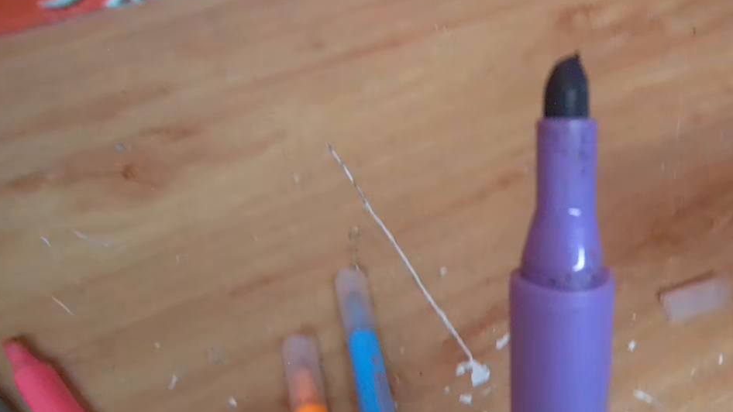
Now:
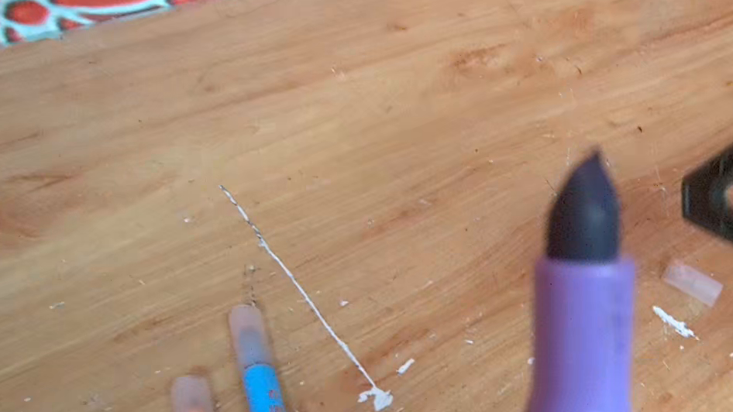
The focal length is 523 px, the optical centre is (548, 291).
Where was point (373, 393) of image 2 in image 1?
[471, 367]
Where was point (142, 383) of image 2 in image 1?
[256, 338]
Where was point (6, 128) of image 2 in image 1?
[138, 83]
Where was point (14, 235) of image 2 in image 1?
[145, 187]
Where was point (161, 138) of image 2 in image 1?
[273, 95]
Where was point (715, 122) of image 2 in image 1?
out of view
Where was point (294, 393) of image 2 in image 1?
[394, 360]
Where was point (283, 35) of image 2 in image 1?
out of view
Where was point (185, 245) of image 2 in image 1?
[294, 203]
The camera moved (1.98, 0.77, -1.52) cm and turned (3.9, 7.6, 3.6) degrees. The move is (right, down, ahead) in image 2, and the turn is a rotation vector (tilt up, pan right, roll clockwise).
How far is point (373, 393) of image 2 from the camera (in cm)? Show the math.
Match in image 1: (471, 367)
Lens distortion: small
With the camera's turn undone = (471, 367) rotated by (-3.9, -7.6, -3.6) degrees = (403, 414)
Shift in x = 403 - 373 = 30 px
Pixels from centre = 403 - 548 = -145 px
Depth = (focal length * move right - pixels from centre * move ahead) / shift = (523 * 1.98 - (-145) * (-1.52)) / 30 = (1035.54 - 220.4) / 30 = 815.14 / 30 = 27.2 cm
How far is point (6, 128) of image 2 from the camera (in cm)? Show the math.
Match in image 1: (138, 83)
Lens distortion: small, but non-square pixels can throw off triangulation
Depth by eye ≈ 33.2 cm
